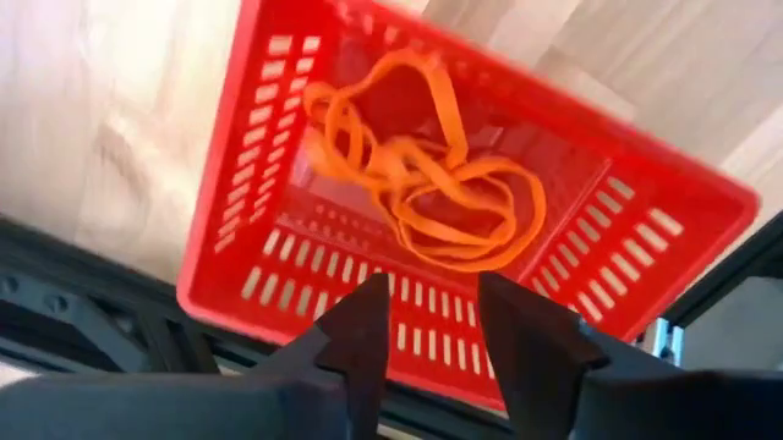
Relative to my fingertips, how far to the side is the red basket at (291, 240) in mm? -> 56 to the left
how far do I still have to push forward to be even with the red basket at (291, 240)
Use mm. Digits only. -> 68
